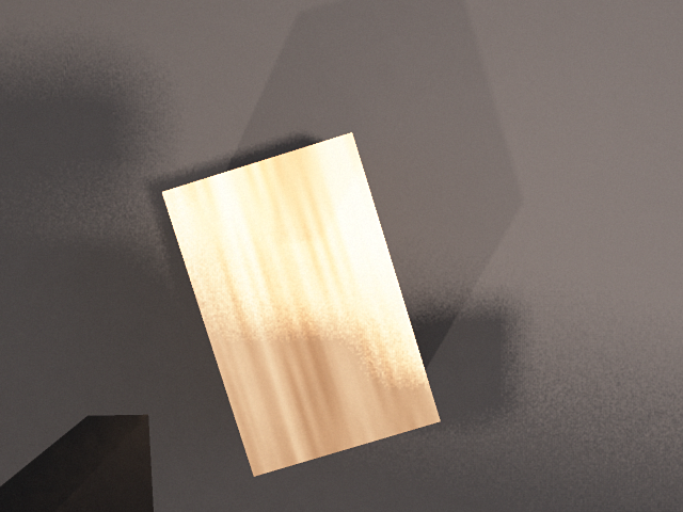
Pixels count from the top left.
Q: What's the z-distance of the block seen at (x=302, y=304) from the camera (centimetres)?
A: 16.9 cm
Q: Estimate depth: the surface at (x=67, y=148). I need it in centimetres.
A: 22.5 cm
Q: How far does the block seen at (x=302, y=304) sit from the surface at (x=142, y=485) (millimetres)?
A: 64 mm
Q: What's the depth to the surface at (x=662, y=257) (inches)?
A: 8.6 in
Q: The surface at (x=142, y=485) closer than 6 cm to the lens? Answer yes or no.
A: no
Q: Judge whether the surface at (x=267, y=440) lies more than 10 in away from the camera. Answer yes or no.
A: no
